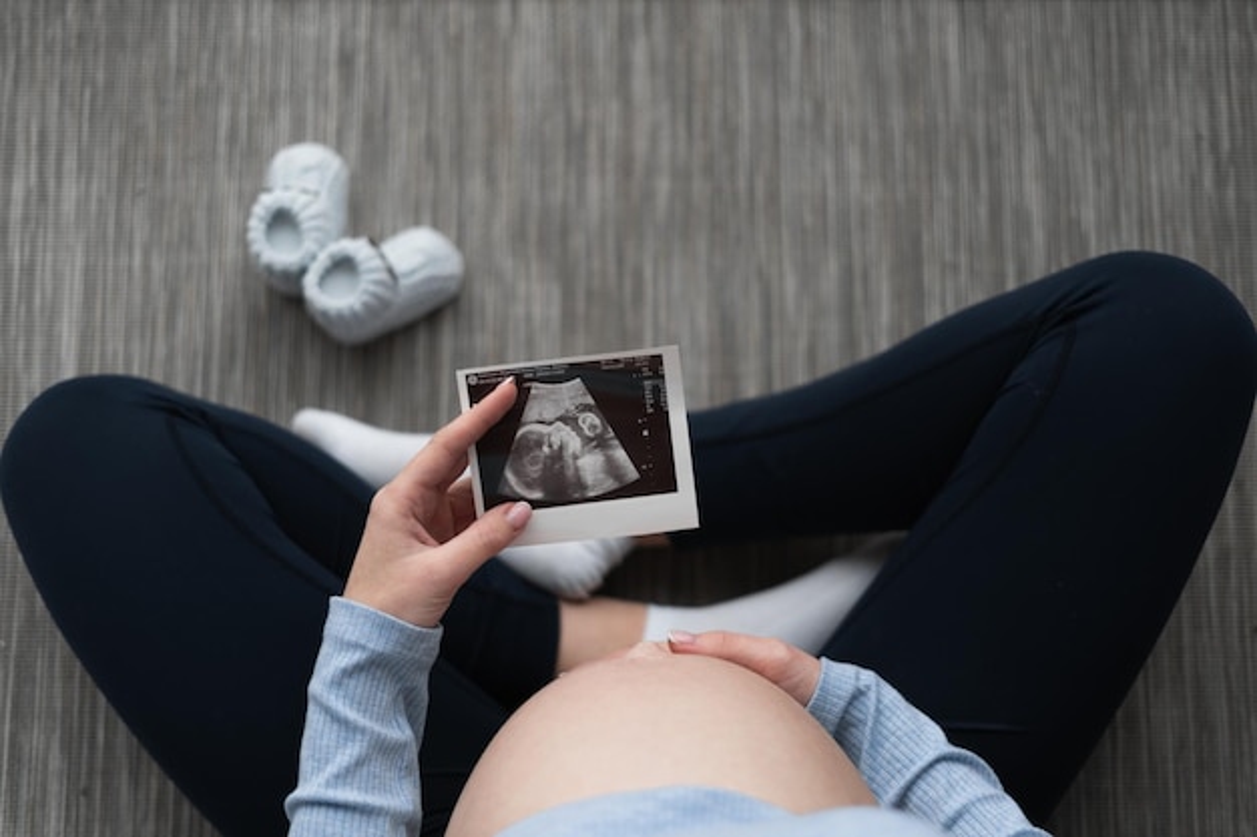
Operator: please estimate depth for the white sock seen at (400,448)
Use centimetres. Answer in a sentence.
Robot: It's about 95.7 centimeters away.
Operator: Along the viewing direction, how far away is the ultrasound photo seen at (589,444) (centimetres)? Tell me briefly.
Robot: 78.8 centimeters or so.
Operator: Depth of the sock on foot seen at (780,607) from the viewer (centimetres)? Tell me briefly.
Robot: Depth: 94.1 centimeters.
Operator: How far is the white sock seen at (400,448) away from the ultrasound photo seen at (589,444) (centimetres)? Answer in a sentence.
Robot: The distance is about 20.3 centimeters.
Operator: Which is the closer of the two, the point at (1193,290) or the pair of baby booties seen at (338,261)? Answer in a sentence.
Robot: Pretty sure it's the point at (1193,290).
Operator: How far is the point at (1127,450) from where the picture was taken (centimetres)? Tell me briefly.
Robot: About 82.0 centimeters.
